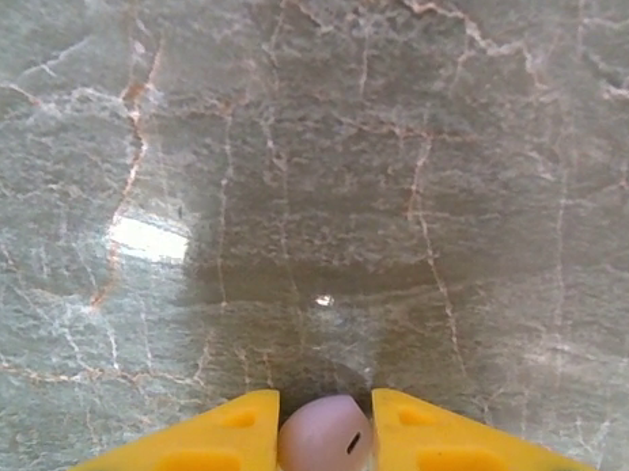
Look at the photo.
Distance of point x=514, y=403 from the lens? I need it in centimeters. Round it. Answer: About 9 cm
Point x=459, y=306 is how far from the camera? I need it in centimeters. Round it. Answer: About 8 cm
What's nearer the camera in this picture, point x=192, y=345 or point x=12, y=49? Answer: Point x=12, y=49
Point x=511, y=418 is how far from the camera? I need it in centimeters. Round it. Answer: About 9 cm
From this vantage point, how far off is point x=594, y=430? I need it in centimeters. Round it. Answer: About 9 cm
